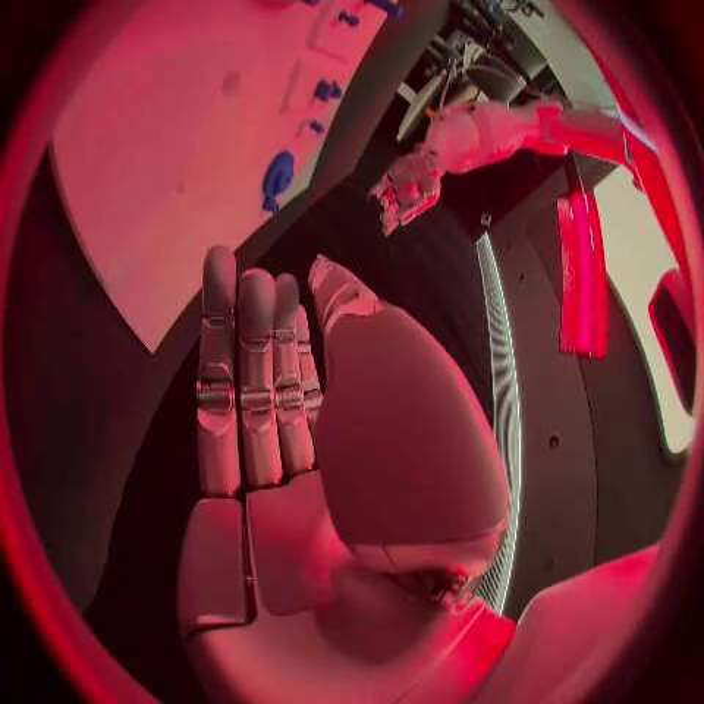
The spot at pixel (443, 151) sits 11.8in from the camera.
